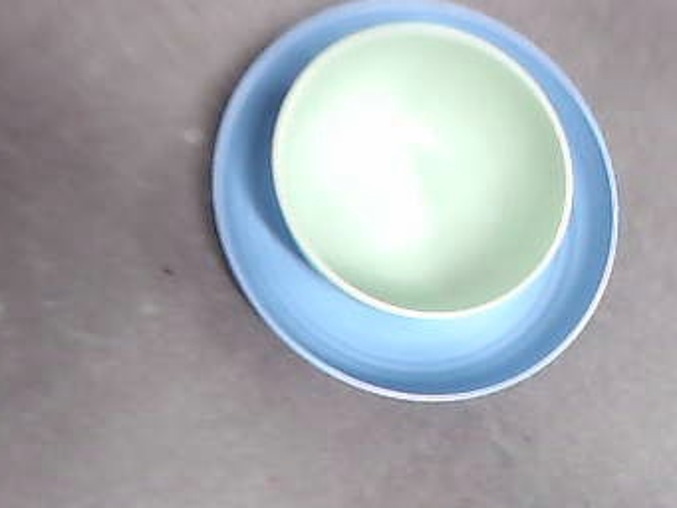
How far away does the surface at (68, 310) sit from the point where this was shot? Spell it out. -> Four hundred sixteen millimetres
In three-dimensional space, how far apart are the surface at (68, 310) and the surface at (14, 417)? Spell it out. -> Fifty-four millimetres
What's the spatial distance between the surface at (112, 399) and the surface at (638, 342)? Spell it out. -> Two hundred sixty-six millimetres
Estimate the camera's range to the surface at (112, 399). Spell it out. -> Four hundred seven millimetres
checking depth order, the surface at (622, 40) or the surface at (14, 417) nearer the camera? -> The surface at (14, 417)
At what distance from the camera does the surface at (126, 237) appear? Spell it out. -> Four hundred thirty-one millimetres
